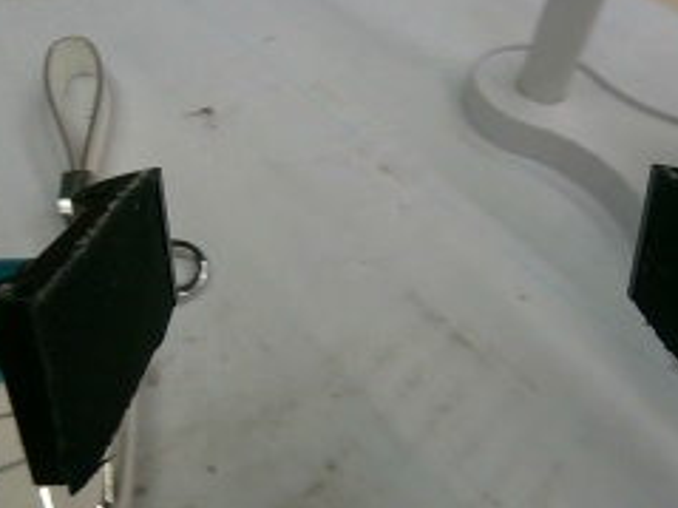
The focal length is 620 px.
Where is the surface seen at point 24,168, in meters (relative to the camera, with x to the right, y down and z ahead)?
(-0.111, -0.030, 0.219)

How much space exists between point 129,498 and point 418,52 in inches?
8.50

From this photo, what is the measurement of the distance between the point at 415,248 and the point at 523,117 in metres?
0.073

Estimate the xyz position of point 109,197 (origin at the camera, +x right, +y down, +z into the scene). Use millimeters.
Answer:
(-35, -9, 94)

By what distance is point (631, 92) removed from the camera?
0.890 feet

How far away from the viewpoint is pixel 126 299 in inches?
3.60

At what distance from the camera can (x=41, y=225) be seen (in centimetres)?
20.4

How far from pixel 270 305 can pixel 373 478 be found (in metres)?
0.060

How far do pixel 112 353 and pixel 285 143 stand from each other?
0.160m

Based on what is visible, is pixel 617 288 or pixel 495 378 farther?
pixel 617 288

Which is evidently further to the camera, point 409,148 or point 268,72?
point 268,72

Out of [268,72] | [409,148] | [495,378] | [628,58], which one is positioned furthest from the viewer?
[628,58]

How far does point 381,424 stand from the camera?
0.557 feet

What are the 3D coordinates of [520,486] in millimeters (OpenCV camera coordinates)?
(48, 61, 162)

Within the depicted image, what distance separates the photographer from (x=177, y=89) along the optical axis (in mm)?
251

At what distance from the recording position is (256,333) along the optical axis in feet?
0.605

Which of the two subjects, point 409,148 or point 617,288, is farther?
point 409,148

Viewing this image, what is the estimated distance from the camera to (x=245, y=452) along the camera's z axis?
0.163m

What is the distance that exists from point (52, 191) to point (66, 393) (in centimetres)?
15.8

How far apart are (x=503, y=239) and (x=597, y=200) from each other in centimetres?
4.4

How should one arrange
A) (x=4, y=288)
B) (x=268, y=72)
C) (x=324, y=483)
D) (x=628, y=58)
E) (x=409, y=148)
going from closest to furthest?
1. (x=4, y=288)
2. (x=324, y=483)
3. (x=409, y=148)
4. (x=268, y=72)
5. (x=628, y=58)

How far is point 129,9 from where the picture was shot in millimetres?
284

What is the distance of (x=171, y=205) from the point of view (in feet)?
0.699
